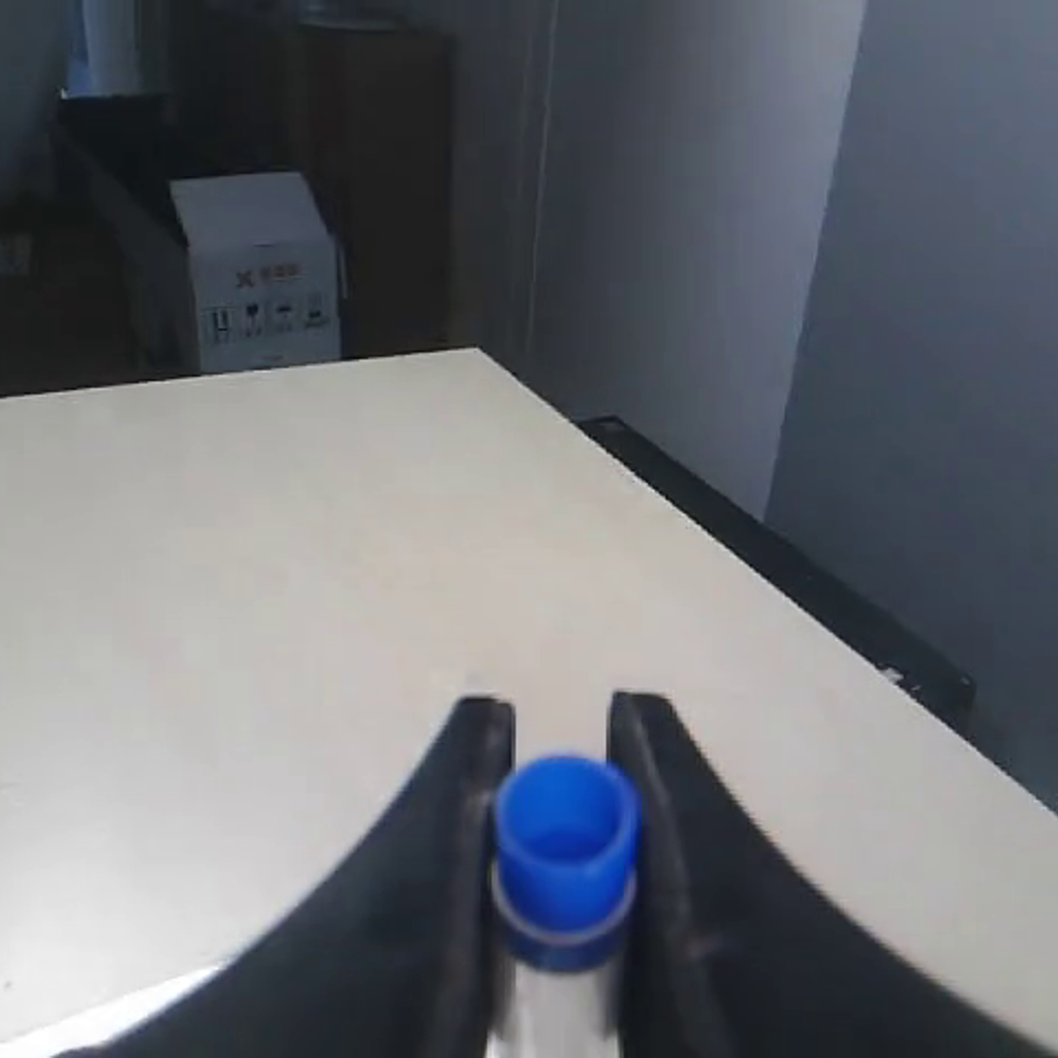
How much is the width of the blue cap?
0.011 m, roughly.
Looking at this photo, what's the depth of the blue cap?
The camera is 0.094 m from the blue cap.
